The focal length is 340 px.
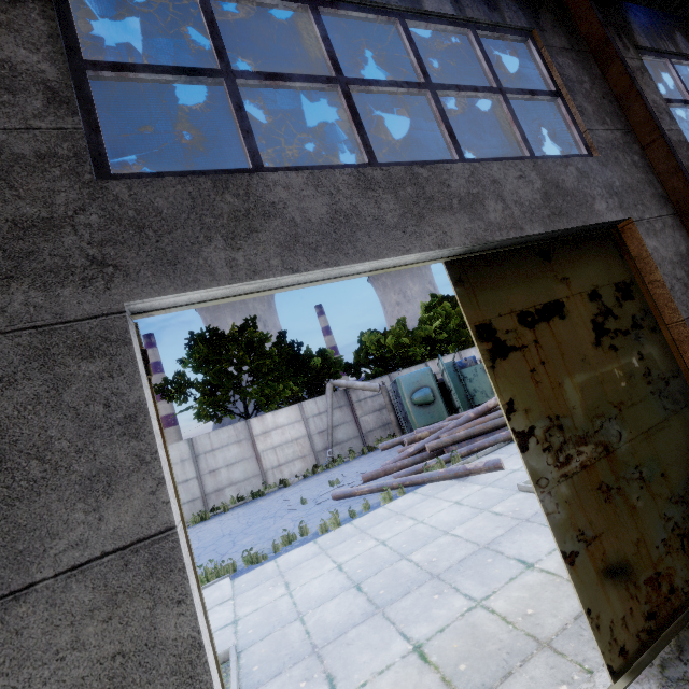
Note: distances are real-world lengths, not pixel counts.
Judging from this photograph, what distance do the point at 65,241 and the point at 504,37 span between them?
5823mm

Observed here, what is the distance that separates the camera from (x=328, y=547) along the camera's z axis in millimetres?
7844

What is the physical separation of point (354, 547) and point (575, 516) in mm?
5420

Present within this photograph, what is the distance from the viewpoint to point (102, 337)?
6.86 ft

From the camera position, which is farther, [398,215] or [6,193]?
[398,215]

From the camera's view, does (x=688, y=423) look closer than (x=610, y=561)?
No

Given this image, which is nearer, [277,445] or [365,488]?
[365,488]

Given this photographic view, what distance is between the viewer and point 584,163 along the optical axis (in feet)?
14.1

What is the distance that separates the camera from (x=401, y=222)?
3.09m

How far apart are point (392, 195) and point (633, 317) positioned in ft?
11.1

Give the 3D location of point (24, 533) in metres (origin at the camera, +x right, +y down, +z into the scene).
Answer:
(-1.63, 0.96, 1.75)

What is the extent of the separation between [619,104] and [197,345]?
21.6 m

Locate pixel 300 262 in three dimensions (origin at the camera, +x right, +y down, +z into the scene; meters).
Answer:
(-0.34, -0.64, 2.66)

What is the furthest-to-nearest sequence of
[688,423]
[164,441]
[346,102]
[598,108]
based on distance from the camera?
1. [598,108]
2. [688,423]
3. [346,102]
4. [164,441]

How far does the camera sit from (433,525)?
713 centimetres

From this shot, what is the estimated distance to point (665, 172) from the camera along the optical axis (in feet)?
15.5

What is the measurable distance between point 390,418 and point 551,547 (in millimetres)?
14418

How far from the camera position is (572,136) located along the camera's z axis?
4.62 meters

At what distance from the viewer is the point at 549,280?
3848 millimetres

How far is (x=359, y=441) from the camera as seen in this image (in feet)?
65.0

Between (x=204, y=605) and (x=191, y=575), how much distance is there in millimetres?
291

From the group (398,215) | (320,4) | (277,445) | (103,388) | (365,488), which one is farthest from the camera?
(277,445)

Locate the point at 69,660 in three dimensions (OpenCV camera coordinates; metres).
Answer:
(-1.34, 1.54, 1.68)
